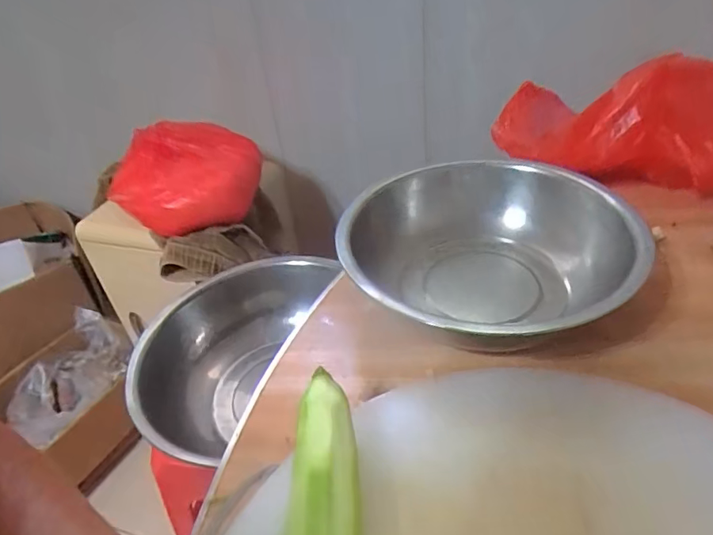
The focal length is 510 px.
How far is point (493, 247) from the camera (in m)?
0.456
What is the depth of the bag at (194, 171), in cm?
87.7
